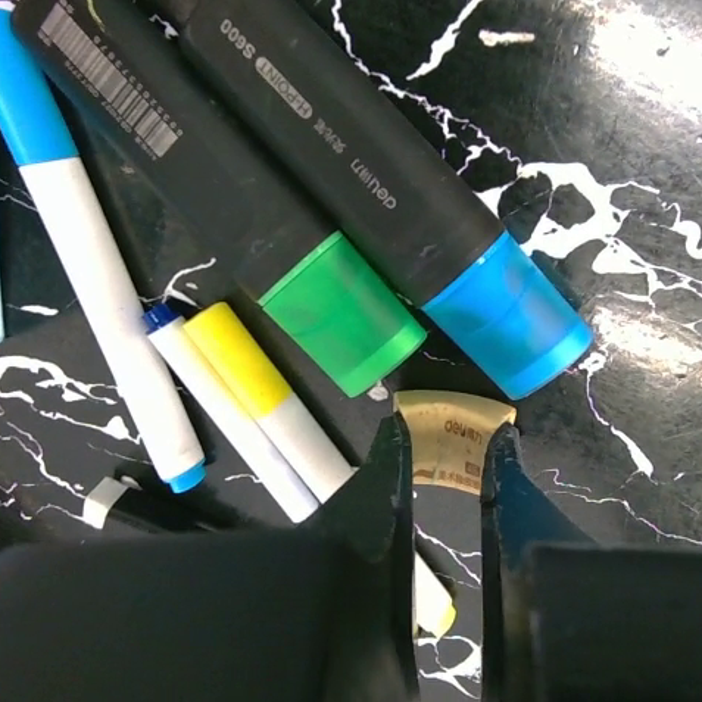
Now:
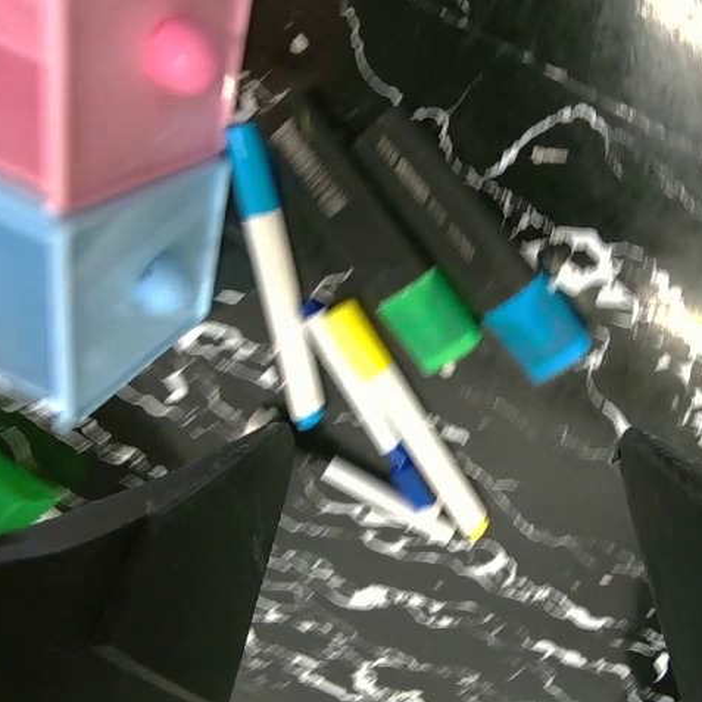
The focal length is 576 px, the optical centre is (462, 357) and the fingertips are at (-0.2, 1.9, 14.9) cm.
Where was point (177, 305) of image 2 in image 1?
out of view
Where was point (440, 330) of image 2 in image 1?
[359, 329]
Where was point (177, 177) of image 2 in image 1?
out of view
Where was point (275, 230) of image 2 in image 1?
[74, 189]
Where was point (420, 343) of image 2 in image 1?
[330, 352]
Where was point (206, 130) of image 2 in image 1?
out of view
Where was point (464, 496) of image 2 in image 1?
[417, 581]
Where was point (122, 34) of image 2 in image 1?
out of view
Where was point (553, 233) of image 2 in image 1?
[519, 174]
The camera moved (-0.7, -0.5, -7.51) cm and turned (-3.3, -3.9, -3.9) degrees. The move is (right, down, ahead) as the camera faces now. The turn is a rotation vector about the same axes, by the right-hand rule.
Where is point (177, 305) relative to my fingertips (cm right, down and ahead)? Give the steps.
In image 1: out of view, so can't triangulate
Depth by eye: about 19.4 cm
Right of the camera = (x - centre x) * depth / focal length = (177 - 462) * 19.4 / 576 = -9.6 cm
Down from the camera = (y - centre y) * depth / focal length = (305 - 357) * 19.4 / 576 = -1.8 cm
Offset = (right, down, depth) - fingertips = (-9.6, -1.8, 19.4) - (-0.2, 1.9, 14.9) = (-9.4, -3.7, 4.5) cm
Between the fingers? no
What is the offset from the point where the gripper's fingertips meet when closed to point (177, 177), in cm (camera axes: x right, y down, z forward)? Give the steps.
In image 1: out of view, so can't triangulate
Depth by eye: about 18.0 cm
Right of the camera = (x - centre x) * depth / focal length = (177 - 462) * 18.0 / 576 = -8.9 cm
Down from the camera = (y - centre y) * depth / focal length = (177 - 357) * 18.0 / 576 = -5.6 cm
Offset = (right, down, depth) - fingertips = (-8.9, -5.6, 18.0) - (-0.2, 1.9, 14.9) = (-8.7, -7.5, 3.1) cm
Between the fingers? no
